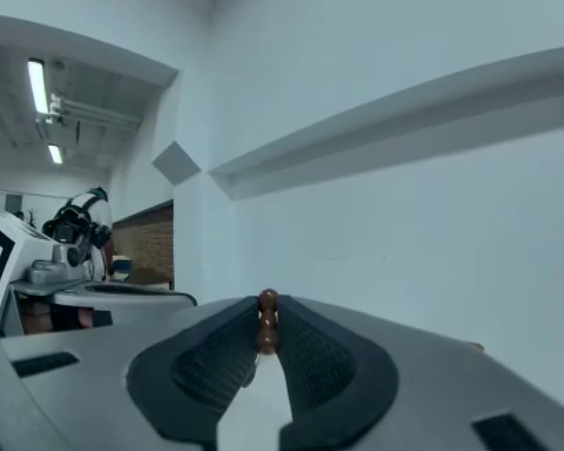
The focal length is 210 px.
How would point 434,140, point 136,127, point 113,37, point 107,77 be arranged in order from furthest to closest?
point 136,127 → point 107,77 → point 113,37 → point 434,140

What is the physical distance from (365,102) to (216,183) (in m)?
0.826

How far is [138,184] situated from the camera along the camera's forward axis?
219.1 centimetres

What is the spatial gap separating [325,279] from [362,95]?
0.630m

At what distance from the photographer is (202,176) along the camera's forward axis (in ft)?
3.311

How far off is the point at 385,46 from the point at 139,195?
2617 mm

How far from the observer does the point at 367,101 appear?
0.490 m

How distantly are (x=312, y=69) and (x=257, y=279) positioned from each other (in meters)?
0.929

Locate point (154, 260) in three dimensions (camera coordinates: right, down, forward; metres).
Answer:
(-1.395, 0.424, 2.076)

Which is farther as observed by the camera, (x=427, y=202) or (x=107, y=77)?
(x=107, y=77)

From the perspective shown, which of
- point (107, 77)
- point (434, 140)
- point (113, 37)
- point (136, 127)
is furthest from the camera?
point (136, 127)

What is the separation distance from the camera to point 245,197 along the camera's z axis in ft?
3.467

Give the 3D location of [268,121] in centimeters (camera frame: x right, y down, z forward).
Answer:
(-4.7, -39.8, 73.0)

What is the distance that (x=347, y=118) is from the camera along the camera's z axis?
1.899 feet

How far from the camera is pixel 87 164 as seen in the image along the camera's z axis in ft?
13.190

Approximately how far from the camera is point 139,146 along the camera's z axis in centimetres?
229.4

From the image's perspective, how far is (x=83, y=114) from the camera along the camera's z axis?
1992 mm

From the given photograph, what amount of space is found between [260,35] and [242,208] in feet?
2.956

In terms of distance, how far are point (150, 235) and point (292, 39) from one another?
239.0 centimetres

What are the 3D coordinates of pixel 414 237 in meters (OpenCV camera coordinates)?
(0.394, 0.044, 0.570)

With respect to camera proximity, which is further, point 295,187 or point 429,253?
point 295,187

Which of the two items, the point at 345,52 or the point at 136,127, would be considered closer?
the point at 345,52

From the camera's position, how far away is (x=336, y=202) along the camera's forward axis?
73.3cm
